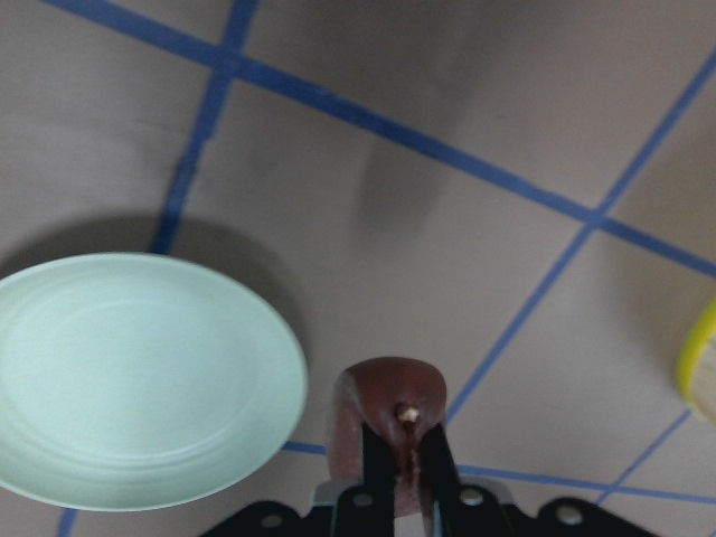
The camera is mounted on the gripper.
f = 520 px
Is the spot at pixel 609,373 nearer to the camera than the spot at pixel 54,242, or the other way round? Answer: The spot at pixel 54,242.
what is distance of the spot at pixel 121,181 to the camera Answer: Approx. 25.2 cm.
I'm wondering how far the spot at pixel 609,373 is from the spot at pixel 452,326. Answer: Approx. 15.9 cm.
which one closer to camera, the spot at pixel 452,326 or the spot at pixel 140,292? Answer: The spot at pixel 140,292.
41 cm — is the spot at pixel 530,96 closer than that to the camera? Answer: Yes.
